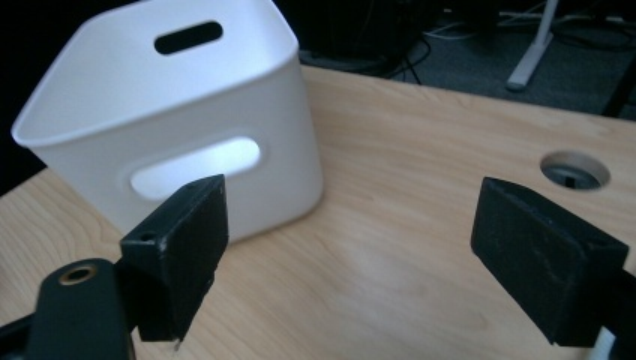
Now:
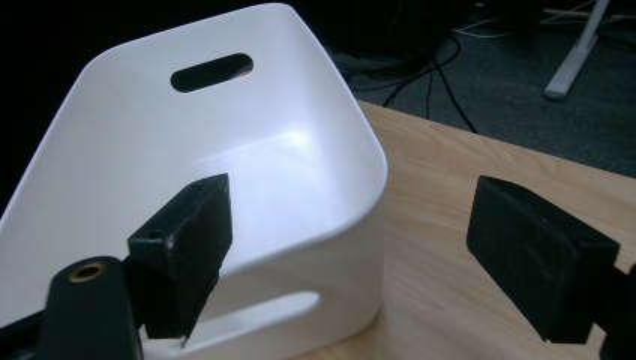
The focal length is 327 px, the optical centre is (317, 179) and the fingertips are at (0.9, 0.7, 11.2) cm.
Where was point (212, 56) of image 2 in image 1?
[188, 21]
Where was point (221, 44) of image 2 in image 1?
[194, 12]
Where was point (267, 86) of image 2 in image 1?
[235, 52]
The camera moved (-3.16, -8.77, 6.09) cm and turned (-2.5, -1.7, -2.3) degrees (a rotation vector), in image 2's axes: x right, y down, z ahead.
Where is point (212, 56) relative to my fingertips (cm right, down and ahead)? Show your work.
Match in image 1: (188, 21)
Lens distortion: small
Corrected for the turn = (188, 21) rotated by (2.5, 1.7, 2.3) degrees = (203, 0)
Disparity in y = 0 − 56 = -56 px
Pixels from centre = 0 − 179 = -179 px
Depth = (focal length × move down − pixels from centre × move ahead) / disparity = (327 × (-8.77) − (-179) × 6.09) / (-56) = (-2867.79 − (-1090.11)) / (-56) = -1777.68 / (-56) = 31.7 cm
Right of the camera ≈ -10.3 cm
Down from the camera ≈ -12.1 cm
From the fingertips = (right, down, depth) − fingertips = (-10.3, -12.1, 31.7) − (0.9, 0.7, 11.2) = (-11.2, -12.8, 20.5) cm
Is that point where the fingertips would close? no
